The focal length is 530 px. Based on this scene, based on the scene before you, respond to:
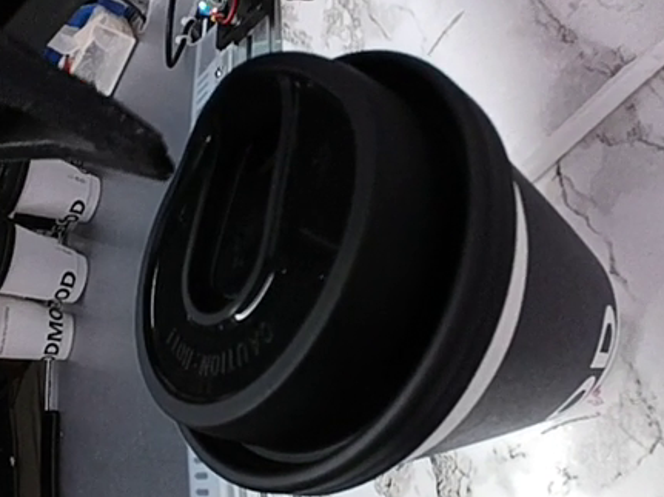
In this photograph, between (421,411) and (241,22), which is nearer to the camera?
(421,411)

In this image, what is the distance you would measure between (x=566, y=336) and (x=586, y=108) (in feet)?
0.365

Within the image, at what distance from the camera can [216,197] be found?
0.347 ft

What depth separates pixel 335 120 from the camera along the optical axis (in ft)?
0.274

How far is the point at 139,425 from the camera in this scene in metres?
0.399

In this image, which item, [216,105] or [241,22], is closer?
[216,105]

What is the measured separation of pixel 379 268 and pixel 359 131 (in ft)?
0.069

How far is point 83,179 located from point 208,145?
0.576 m

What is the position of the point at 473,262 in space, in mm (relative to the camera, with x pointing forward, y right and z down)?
(69, 19, 2)

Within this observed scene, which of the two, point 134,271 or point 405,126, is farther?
point 134,271

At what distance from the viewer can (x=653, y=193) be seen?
155 mm

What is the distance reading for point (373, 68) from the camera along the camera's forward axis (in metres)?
0.096

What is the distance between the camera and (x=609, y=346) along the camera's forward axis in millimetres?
144

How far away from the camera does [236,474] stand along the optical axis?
8.5cm

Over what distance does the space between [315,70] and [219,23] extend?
0.398 m

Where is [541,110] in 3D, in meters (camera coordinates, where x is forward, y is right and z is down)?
(0.195, 0.083, -0.056)

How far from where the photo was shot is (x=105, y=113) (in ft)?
0.285

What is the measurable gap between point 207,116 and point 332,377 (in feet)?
0.213

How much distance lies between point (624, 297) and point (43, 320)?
604 millimetres

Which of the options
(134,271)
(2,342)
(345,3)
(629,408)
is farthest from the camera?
(2,342)

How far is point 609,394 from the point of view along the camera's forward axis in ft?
0.498

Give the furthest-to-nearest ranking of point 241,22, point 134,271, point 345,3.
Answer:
point 134,271
point 241,22
point 345,3

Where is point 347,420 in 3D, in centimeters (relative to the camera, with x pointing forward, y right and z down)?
(7.5, 0.2, 2.5)
